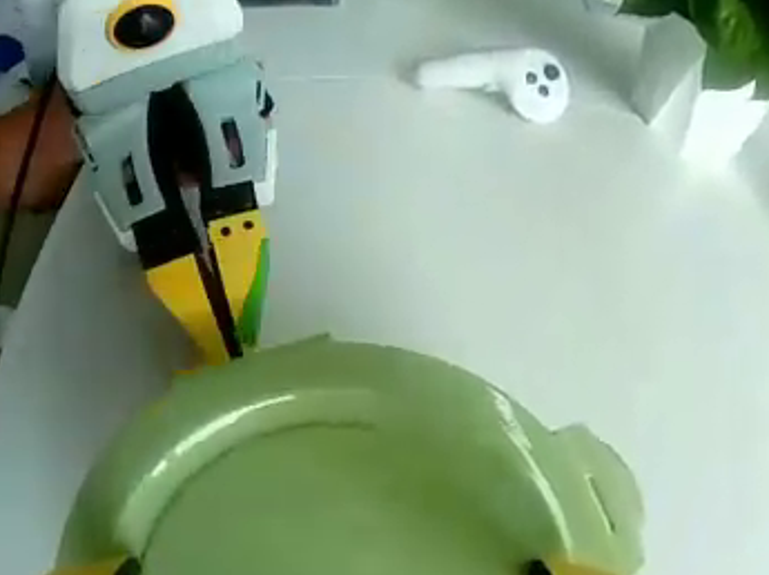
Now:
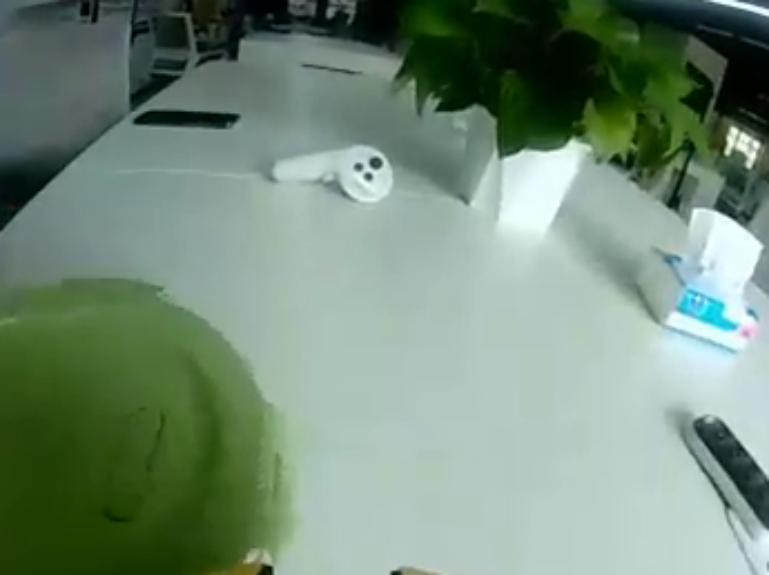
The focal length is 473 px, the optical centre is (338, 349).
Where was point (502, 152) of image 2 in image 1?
[707, 83]
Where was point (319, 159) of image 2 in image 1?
[478, 61]
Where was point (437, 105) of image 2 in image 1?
[621, 6]
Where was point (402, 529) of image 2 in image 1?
out of view
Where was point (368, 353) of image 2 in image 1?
[589, 402]
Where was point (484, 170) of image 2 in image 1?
[673, 88]
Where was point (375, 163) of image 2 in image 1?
[550, 73]
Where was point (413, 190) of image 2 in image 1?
[583, 100]
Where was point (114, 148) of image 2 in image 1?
hidden
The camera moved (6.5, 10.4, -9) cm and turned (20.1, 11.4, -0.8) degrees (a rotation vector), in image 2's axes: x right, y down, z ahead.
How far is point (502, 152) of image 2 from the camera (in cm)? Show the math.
Match in image 1: (707, 83)
Lens distortion: too large to triangulate
Depth ≈ 44.2 cm
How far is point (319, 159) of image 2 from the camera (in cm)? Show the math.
Match in image 1: (478, 61)
Lens distortion: too large to triangulate
Depth ≈ 48.7 cm
